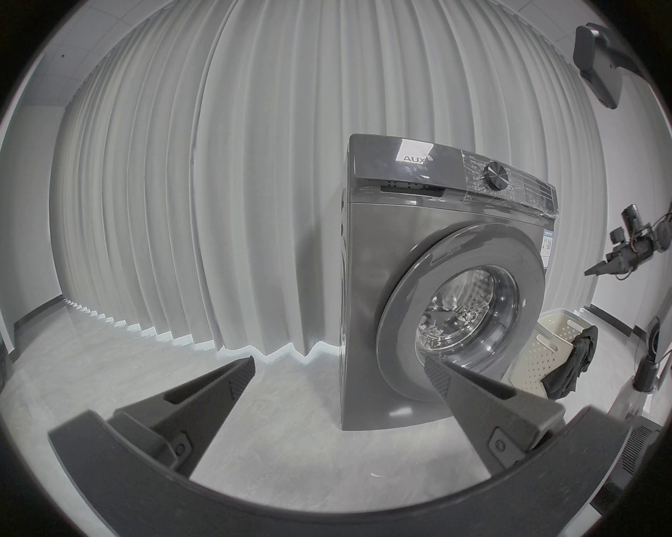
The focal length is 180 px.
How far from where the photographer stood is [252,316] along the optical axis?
814 millimetres

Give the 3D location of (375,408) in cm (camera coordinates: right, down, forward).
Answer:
(11.8, 42.3, 45.5)

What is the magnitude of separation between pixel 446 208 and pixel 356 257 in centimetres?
19.3

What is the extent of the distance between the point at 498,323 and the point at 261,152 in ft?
3.324

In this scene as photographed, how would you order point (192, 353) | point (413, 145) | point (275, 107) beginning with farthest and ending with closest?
point (192, 353)
point (275, 107)
point (413, 145)

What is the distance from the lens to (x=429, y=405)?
1.521 feet

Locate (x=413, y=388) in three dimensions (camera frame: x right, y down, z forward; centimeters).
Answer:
(20.5, 31.6, 40.2)

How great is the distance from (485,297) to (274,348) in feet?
3.101

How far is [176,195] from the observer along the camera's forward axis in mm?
657

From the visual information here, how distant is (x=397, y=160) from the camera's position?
10.79 inches

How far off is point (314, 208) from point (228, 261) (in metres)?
0.464

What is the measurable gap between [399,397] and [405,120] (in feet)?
3.522

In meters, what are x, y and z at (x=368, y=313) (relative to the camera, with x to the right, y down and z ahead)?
(0.066, 0.093, 0.360)

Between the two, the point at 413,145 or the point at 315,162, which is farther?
the point at 315,162

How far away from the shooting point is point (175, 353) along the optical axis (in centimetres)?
79.0

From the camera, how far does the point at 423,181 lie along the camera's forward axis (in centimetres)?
27.8

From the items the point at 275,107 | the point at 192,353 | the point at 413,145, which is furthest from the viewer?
the point at 192,353

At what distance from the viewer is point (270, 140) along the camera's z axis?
2.012ft

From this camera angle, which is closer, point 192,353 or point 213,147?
point 213,147

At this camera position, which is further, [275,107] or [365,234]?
[275,107]

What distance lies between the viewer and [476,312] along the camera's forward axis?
18.65 inches

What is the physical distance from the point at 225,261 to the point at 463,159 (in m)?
0.924

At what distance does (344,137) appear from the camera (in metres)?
0.633
